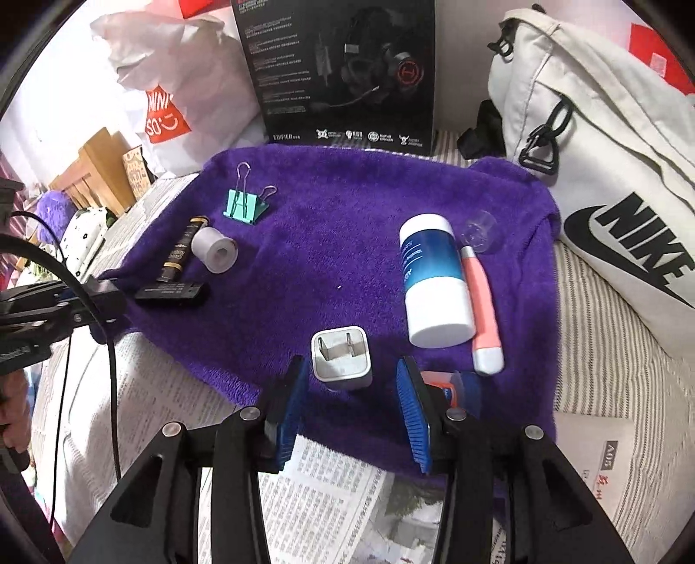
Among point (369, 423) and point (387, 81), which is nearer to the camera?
point (369, 423)

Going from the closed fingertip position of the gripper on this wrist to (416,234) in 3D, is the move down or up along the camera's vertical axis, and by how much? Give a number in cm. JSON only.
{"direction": "up", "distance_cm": 7.2}

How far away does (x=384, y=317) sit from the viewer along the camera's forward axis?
161 mm

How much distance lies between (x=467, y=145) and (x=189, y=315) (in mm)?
330

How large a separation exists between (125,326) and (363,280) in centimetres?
21.7

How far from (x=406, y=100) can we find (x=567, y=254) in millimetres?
211

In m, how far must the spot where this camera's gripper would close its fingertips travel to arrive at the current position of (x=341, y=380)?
0.013

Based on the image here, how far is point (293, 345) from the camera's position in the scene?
15.8 cm

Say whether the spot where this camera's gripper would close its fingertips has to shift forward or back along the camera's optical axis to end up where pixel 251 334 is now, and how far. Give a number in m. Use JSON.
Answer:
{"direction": "forward", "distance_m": 0.036}

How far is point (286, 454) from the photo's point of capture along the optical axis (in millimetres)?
71

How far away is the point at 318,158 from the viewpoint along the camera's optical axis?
22.2 centimetres

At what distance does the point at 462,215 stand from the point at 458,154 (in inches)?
5.10

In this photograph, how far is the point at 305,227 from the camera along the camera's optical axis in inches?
8.21

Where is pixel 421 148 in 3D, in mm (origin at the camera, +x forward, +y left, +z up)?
(255, -75, 161)

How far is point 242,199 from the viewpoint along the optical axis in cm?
21.8

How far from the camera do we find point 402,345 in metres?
0.151

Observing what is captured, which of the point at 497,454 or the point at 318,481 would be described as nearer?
the point at 497,454

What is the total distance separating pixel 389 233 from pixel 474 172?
8.7 centimetres

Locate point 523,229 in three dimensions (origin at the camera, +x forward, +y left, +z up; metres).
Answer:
(0.163, -0.124, 0.048)

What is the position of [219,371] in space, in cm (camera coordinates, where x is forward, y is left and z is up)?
(11.9, 6.8, -3.9)

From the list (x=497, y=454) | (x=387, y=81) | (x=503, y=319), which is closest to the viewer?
(x=497, y=454)

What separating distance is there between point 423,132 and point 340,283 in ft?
0.634

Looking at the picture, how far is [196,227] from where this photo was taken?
0.218m

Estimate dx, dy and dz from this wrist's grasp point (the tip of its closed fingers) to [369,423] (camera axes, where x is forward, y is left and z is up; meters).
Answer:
(0.000, -0.008, -0.031)

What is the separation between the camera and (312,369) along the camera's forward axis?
148mm

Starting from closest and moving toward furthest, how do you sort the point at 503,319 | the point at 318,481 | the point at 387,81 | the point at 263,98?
1. the point at 318,481
2. the point at 503,319
3. the point at 387,81
4. the point at 263,98
